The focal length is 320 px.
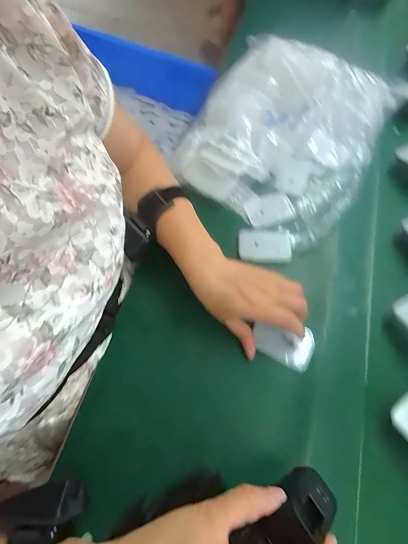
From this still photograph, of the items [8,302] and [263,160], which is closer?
[8,302]

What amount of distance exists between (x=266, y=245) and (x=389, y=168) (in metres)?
0.262

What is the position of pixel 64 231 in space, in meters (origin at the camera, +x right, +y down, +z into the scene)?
(-0.099, -0.029, 0.230)

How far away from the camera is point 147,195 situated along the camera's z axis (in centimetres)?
37.7

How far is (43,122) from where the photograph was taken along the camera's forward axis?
0.699 feet

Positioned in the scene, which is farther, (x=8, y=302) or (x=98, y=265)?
(x=98, y=265)

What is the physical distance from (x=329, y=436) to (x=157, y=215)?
31.7 cm

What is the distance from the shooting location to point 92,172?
9.95 inches

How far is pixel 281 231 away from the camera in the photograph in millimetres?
437

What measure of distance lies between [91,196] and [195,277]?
15.1 centimetres

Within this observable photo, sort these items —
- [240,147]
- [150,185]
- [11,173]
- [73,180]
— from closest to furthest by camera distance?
[11,173]
[73,180]
[150,185]
[240,147]

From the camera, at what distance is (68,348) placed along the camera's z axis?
25.2 cm

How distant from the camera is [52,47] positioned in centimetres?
20.9

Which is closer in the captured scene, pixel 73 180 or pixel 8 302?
pixel 8 302

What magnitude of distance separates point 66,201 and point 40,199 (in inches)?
0.71

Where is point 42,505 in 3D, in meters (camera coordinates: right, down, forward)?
(-0.120, 0.176, 0.242)

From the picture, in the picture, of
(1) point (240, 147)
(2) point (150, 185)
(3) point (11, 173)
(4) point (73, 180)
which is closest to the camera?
(3) point (11, 173)

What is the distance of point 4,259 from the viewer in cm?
19.4

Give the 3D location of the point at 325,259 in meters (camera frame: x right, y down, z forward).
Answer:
(0.161, -0.017, 0.419)

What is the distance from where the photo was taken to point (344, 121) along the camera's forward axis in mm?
449

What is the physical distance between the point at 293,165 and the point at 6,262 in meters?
0.408

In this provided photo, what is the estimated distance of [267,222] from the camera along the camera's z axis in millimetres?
444

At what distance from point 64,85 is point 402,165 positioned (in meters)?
0.484
